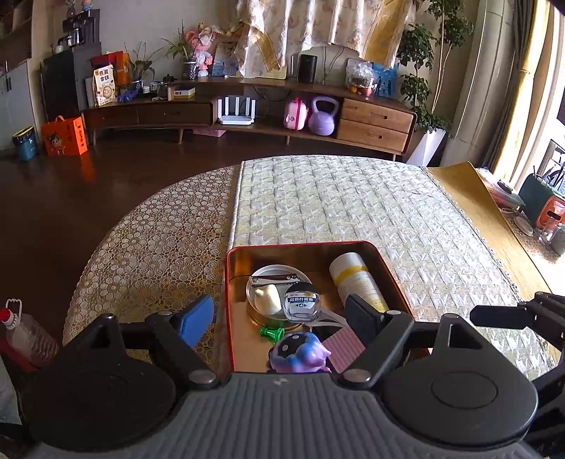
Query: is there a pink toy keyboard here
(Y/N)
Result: N
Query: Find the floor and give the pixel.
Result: (53, 198)
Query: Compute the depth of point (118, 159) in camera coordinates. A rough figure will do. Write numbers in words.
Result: five feet
